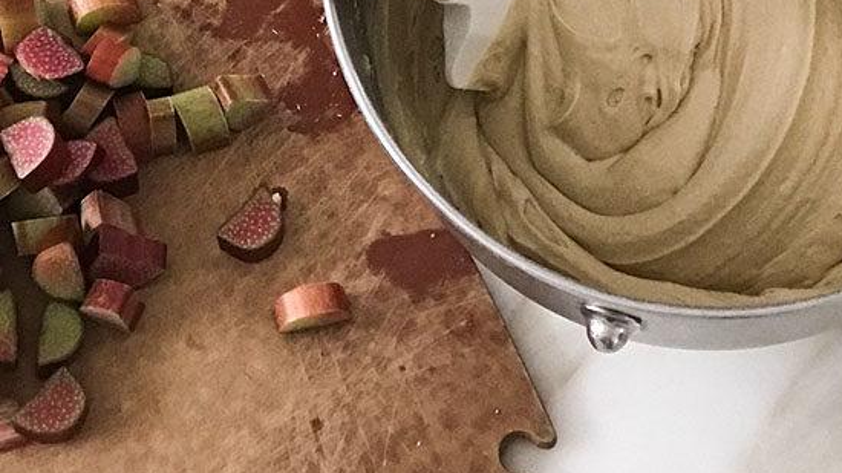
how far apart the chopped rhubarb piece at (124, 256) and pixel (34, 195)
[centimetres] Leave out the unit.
4.1
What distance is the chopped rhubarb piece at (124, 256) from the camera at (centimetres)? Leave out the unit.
60.7
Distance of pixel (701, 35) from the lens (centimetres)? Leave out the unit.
63.1
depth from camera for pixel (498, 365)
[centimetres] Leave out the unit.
61.3
